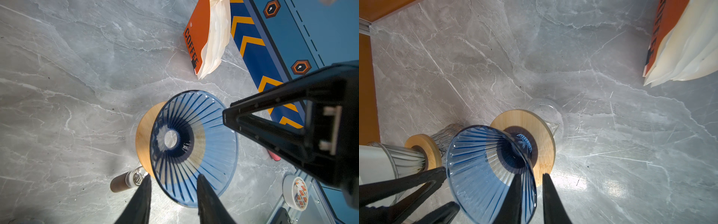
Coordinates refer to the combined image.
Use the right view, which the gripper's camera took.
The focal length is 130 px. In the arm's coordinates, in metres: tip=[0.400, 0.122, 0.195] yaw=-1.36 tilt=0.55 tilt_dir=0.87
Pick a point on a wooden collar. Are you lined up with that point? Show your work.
Wooden collar: pixel (541, 135)
Where the gripper would land: (550, 151)
Gap right in the picture ≈ -0.011 m
Gap up in the picture ≈ 0.017 m
Picture right, in the arm's axes = (cos(yaw), sin(yaw)) = (cos(-1.36), sin(-1.36)) = (0.209, -0.978)
Picture up, in the arm's axes = (-sin(yaw), cos(yaw)) = (0.978, 0.209)
Move = gap right * picture right + gap up * picture up = -0.011 * (0.209, -0.978) + 0.017 * (0.978, 0.209) = (0.014, 0.014) m
Target = tip + move = (0.400, 0.122) + (0.014, 0.014) = (0.414, 0.136) m
Length of the move = sqrt(0.014^2 + 0.014^2) = 0.01980 m
Lined up (within 0.02 m)? 0.01980 < 0.02, so yes
